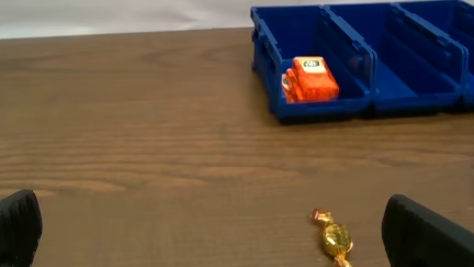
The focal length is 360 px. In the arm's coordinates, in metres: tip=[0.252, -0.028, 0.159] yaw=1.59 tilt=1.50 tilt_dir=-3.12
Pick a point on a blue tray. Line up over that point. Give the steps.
Blue tray: pixel (420, 55)
Where the gripper would land: below the image
Gap right in the image ≈ 0.236 m
Gap up in the image ≈ 0.329 m
Image right, in the arm's axes = (cos(yaw), sin(yaw)) = (cos(1.59), sin(1.59)) = (-0.019, 1.000)
Image up, in the arm's axes = (-sin(yaw), cos(yaw)) = (-1.000, -0.019)
Move = gap right × image right + gap up × image up = 0.236 × (-0.019, 1.000) + 0.329 × (-1.000, -0.019) = (-0.333, 0.230) m
Target = tip + move = (0.252, -0.028) + (-0.333, 0.230) = (-0.081, 0.202) m
Length of the move = √((-0.333)² + 0.230²) = 0.405 m
Lined up before moving (within 0.02 m)? 0.405 ≥ 0.02, so no
